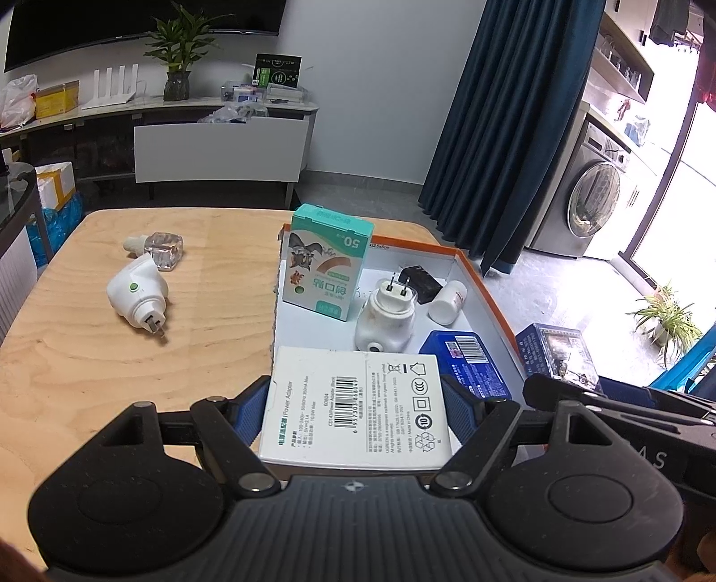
Query: Pick the nearer of the spot at column 189, row 160 and the spot at column 222, row 427. Reply in plain English.
Result: The nearer to the camera, of the spot at column 189, row 160 and the spot at column 222, row 427, is the spot at column 222, row 427.
Query: the spot at column 615, row 261 or the spot at column 573, row 233 nearer to camera
Reply in plain English.
Result: The nearer to the camera, of the spot at column 615, row 261 and the spot at column 573, row 233, is the spot at column 573, row 233.
Query: what depth is the spot at column 187, row 57 at
Reply in plain English.
Result: The spot at column 187, row 57 appears at a camera distance of 86.2 cm.
Query: Tell me the distance from the viewpoint to the spot at column 367, row 44. Reply in plain English.
Result: The spot at column 367, row 44 appears at a camera distance of 117.8 cm.
Query: What's the range from the camera to the spot at column 528, row 277? Reply in plain English.
Result: From where the picture was taken, the spot at column 528, row 277 is about 144.3 cm away.
